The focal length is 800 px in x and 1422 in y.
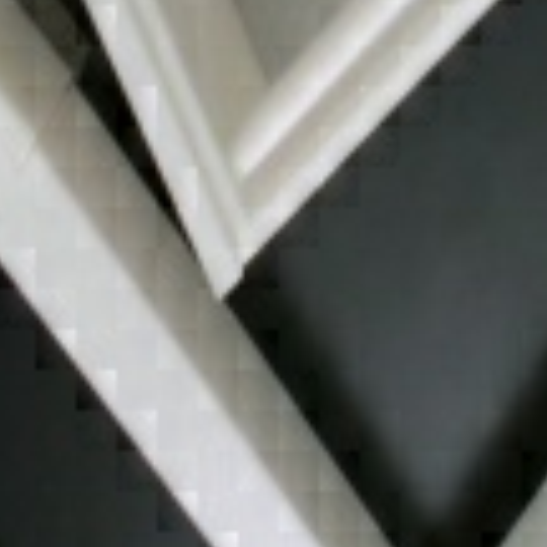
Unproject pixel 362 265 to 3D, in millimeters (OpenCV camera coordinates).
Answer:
(26, -1, 231)

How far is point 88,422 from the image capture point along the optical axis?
25.0 centimetres

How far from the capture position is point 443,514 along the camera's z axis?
24.9cm

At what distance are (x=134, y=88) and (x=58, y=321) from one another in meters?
0.06

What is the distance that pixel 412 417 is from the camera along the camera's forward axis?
0.24 m

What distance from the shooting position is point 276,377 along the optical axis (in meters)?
0.24

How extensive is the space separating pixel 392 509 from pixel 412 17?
0.12 metres

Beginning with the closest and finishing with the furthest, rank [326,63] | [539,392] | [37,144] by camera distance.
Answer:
1. [326,63]
2. [37,144]
3. [539,392]

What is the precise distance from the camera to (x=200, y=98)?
16.5cm

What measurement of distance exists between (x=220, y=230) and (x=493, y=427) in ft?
0.37

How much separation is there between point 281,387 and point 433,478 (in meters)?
0.05

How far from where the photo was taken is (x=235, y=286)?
0.24 m

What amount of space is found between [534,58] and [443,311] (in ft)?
0.16

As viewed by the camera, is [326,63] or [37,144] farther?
[37,144]

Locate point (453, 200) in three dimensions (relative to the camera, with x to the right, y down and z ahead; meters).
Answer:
(0.051, -0.012, 0.225)

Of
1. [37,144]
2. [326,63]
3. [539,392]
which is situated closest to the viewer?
[326,63]

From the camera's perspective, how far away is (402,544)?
0.25m

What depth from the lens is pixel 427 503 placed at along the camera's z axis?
249mm

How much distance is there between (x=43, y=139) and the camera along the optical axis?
204 millimetres

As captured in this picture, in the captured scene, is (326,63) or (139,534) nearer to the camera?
(326,63)

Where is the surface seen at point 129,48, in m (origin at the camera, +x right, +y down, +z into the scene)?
(-0.028, -0.025, 0.160)

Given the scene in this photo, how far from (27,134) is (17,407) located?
66 mm
